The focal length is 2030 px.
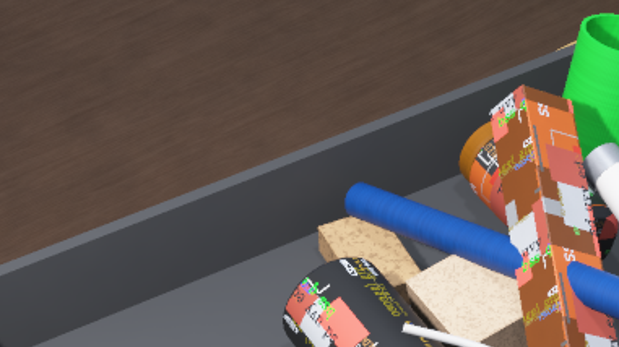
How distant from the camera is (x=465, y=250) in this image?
4.343 feet

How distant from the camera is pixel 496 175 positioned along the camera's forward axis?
1411mm

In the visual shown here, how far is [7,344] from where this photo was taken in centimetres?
136.1

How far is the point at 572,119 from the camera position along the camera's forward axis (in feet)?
4.41

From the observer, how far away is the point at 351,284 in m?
1.30

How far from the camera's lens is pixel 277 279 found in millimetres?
1412

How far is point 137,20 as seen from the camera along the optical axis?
9.326ft
